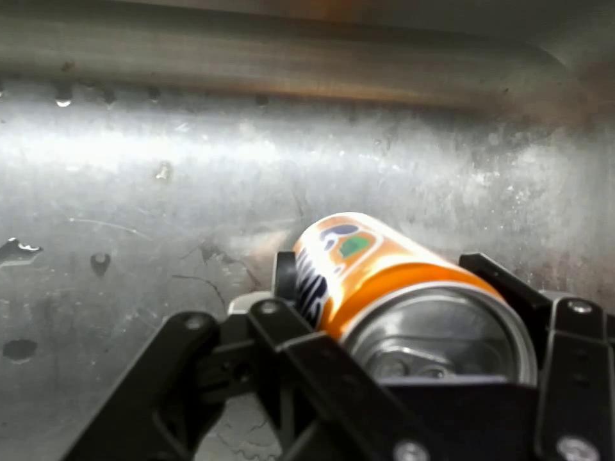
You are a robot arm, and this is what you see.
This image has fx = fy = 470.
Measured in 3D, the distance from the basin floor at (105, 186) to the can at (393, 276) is 5.1 inches.
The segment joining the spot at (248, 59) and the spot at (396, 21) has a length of 2.4 inches.
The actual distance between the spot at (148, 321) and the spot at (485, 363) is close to 5.4 inches.
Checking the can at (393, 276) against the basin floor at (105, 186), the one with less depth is the can.
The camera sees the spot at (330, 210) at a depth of 8.3 inches.
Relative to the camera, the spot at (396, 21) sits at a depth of 7.5 inches.
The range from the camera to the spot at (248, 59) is 7.7 inches.
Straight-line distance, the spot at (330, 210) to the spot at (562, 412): 5.6 inches.
